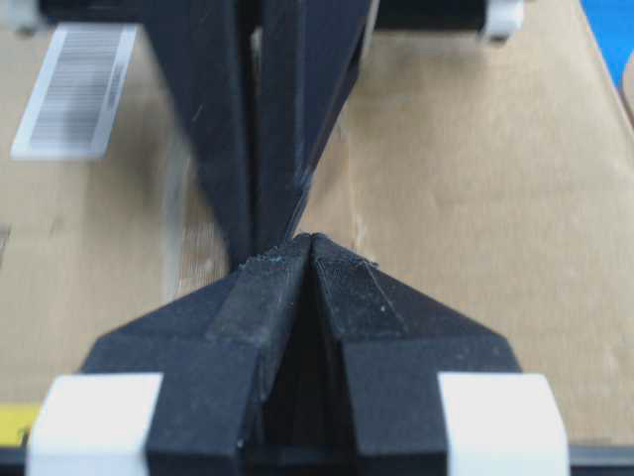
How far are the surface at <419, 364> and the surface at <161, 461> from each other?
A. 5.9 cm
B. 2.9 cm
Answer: B. 2.9 cm
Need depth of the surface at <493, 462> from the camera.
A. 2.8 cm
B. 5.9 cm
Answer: B. 5.9 cm
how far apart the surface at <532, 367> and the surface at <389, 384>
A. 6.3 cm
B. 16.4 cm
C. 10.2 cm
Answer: C. 10.2 cm
